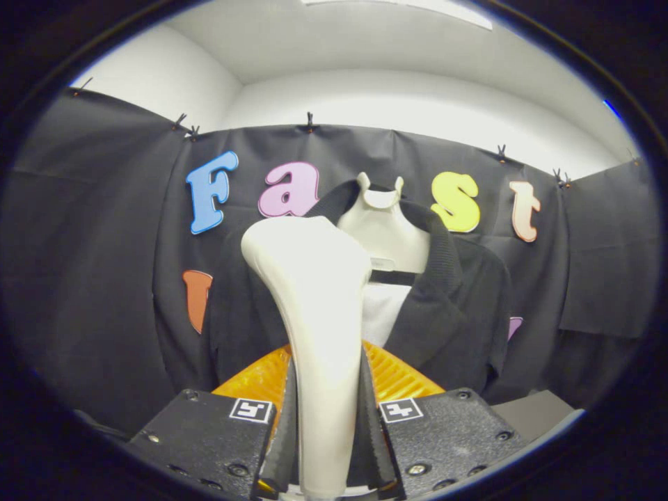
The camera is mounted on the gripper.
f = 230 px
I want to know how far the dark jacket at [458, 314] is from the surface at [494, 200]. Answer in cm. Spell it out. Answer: Sixty-nine centimetres.
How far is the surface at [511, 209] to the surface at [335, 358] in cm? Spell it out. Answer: Eighty-seven centimetres.
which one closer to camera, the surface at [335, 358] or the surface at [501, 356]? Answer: The surface at [335, 358].
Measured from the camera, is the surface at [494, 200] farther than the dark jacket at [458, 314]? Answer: Yes.
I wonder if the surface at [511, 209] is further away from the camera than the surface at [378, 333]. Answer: Yes.
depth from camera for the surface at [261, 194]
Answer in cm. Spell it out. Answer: Seventy-three centimetres.
